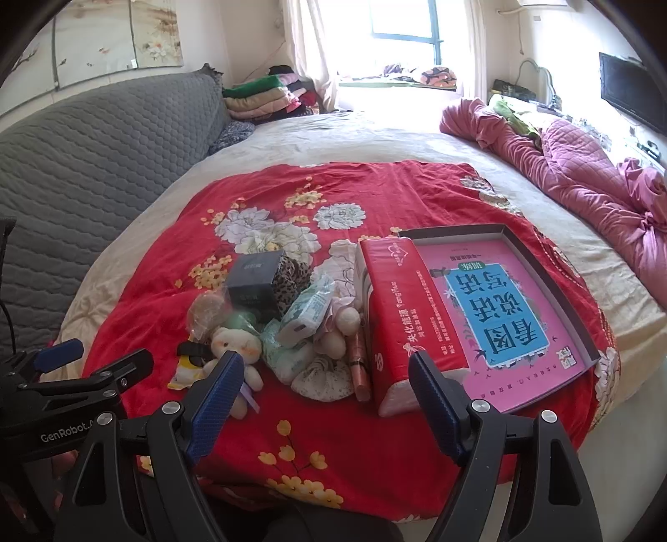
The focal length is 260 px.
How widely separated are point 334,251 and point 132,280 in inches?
16.38

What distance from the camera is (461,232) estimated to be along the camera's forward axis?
1.307 ft

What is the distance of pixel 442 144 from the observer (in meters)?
0.857

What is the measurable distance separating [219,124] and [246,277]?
5.200 feet

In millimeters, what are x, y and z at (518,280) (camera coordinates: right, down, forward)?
(301, -7, 328)

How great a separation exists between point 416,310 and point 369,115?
1626mm

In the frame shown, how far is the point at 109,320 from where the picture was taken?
0.342 m

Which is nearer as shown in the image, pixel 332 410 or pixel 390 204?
pixel 332 410

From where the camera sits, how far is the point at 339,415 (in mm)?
233

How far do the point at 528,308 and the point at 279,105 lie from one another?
1948 mm

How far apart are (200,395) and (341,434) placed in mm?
182

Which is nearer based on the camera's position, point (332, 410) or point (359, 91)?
point (332, 410)

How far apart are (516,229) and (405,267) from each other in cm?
34.4

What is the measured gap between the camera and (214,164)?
0.934 m

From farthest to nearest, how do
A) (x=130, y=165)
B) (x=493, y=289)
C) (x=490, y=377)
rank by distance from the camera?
1. (x=130, y=165)
2. (x=493, y=289)
3. (x=490, y=377)

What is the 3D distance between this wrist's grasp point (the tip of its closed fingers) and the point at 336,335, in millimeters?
116

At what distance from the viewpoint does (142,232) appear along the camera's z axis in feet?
1.930

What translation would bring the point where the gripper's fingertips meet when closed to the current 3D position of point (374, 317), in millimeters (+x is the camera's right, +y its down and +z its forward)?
(41, -8, 100)

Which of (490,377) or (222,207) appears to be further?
(222,207)

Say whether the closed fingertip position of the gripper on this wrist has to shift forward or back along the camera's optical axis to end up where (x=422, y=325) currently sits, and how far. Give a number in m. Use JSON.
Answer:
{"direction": "forward", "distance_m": 0.080}

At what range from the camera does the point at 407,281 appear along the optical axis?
9.71 inches

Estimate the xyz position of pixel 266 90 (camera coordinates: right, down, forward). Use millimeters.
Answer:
(-457, -1432, 1454)

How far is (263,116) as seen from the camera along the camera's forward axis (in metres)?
1.564

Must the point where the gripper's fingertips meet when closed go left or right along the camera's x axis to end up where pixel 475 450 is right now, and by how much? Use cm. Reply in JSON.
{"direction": "right", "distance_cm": 4.2}

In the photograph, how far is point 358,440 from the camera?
0.215 m

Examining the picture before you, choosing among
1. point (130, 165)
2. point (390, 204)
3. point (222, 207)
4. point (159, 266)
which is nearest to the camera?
point (159, 266)

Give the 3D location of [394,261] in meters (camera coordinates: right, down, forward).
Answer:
(0.070, -0.025, 0.268)
